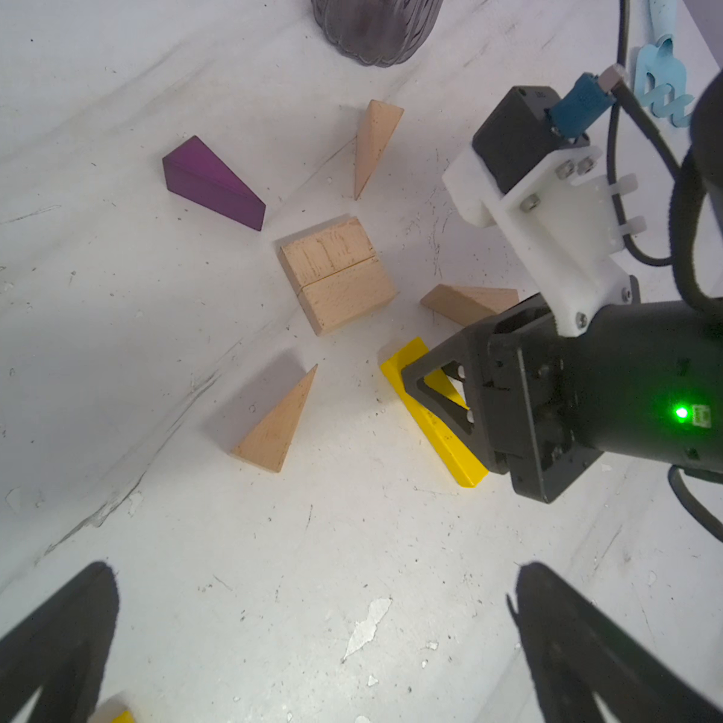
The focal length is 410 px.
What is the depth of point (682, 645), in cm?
27.1
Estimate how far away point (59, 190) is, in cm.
23.8
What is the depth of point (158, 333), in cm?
23.3
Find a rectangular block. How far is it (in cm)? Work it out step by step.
Pixel: (352, 292)
Edges: (306, 314), (387, 275)
Span in pixels = sqrt((387 - 306)^2 + (314 - 275)^2) = 90 px
True span: about 5.9 cm
Depth = focal length * true span / span in pixels = 410 * 5.9 / 90 = 26.9 cm
